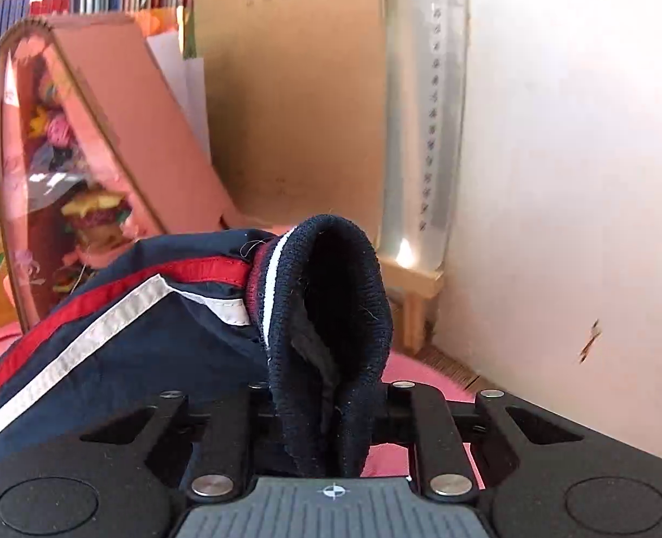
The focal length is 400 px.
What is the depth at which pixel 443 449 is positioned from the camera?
0.066 meters

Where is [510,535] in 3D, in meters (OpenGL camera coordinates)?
(0.024, -0.036, -0.042)

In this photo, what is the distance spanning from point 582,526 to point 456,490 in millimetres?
21

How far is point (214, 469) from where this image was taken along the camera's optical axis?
61mm

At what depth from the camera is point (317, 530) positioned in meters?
0.047

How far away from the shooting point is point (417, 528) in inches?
1.84

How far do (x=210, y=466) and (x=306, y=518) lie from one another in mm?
21

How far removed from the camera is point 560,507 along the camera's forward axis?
1.80 inches

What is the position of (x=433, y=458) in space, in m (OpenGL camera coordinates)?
(0.018, -0.033, -0.064)

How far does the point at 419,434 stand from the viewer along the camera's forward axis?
0.240 ft

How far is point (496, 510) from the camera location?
0.158ft

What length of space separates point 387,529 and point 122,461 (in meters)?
0.045

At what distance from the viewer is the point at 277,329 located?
0.081 meters

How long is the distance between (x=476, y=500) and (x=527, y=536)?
1.3 cm

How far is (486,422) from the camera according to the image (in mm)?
78

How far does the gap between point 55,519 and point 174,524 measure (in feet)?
0.061

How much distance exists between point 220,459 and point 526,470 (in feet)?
0.172

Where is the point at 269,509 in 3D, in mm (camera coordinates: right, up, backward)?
(-9, -35, -51)
